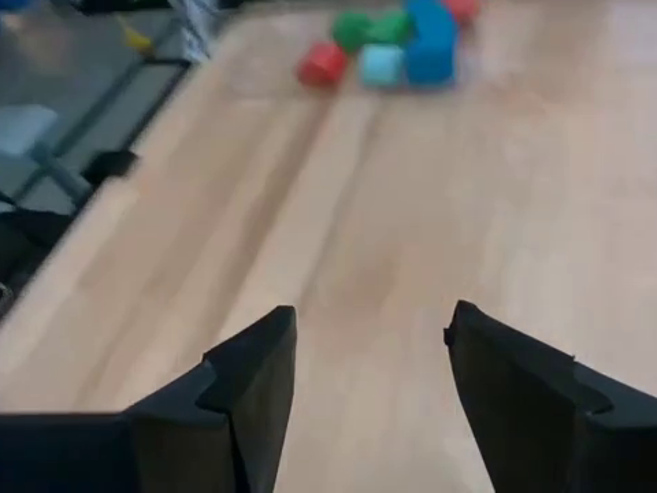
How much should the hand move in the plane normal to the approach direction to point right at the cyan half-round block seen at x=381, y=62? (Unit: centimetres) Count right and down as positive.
+2.7, -7.1

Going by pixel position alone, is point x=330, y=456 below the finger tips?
Yes.

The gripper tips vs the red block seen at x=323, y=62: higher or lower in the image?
Lower.

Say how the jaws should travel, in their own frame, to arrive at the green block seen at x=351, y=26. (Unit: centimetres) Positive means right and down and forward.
+0.3, -10.3, +35.0

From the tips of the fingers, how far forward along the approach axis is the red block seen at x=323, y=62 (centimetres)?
31.9

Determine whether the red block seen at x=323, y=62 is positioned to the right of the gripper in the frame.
No.

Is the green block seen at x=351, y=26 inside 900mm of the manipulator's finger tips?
Yes.

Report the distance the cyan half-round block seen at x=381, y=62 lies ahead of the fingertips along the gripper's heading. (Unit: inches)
11.9

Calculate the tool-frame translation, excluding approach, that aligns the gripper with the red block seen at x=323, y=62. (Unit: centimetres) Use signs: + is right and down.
-2.1, -7.2

